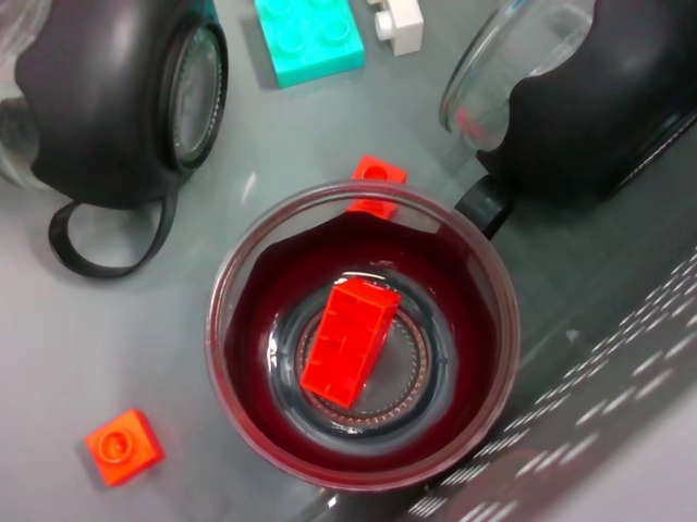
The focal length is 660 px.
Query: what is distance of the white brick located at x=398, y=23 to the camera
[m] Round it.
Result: about 0.22m
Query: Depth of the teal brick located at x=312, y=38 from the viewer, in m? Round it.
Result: about 0.23m
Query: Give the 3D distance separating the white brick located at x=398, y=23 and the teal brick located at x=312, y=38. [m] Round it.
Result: about 0.03m
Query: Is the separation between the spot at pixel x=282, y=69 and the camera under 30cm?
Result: yes
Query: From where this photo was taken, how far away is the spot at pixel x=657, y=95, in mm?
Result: about 161mm
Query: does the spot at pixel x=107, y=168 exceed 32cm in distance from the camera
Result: no
